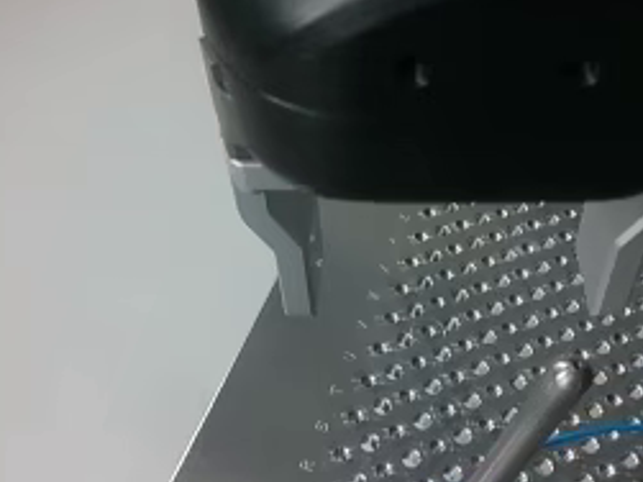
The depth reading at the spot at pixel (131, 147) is 0.453 m.
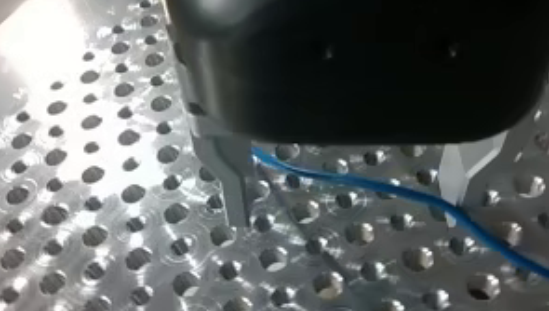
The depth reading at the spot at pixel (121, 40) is 0.266 m.
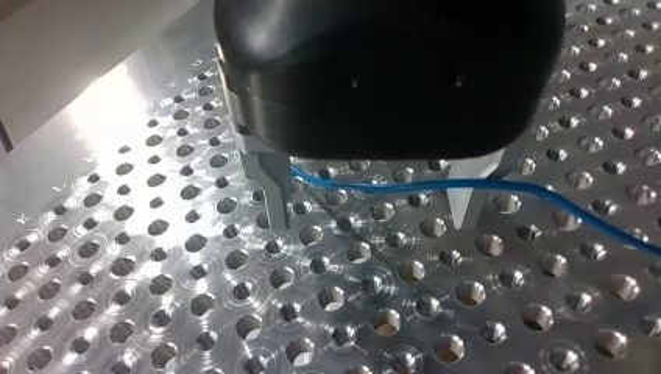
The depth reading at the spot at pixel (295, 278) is 0.166 m.
